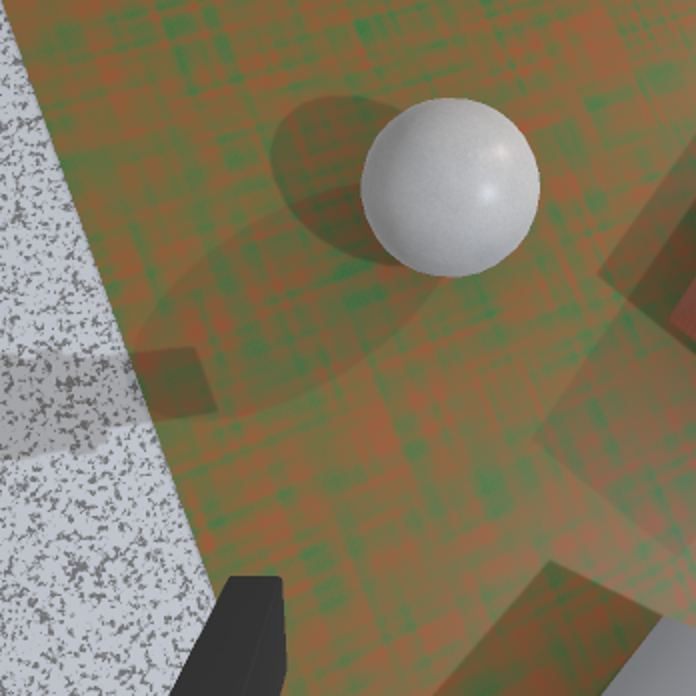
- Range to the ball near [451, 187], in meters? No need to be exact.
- ~0.17 m
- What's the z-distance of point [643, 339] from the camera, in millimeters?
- ~219 mm
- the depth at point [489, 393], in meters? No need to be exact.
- ~0.21 m
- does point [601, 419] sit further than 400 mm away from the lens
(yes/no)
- No
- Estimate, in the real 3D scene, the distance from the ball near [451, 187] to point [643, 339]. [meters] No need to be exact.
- ~0.09 m
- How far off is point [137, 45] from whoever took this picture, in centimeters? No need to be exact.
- ~22 cm
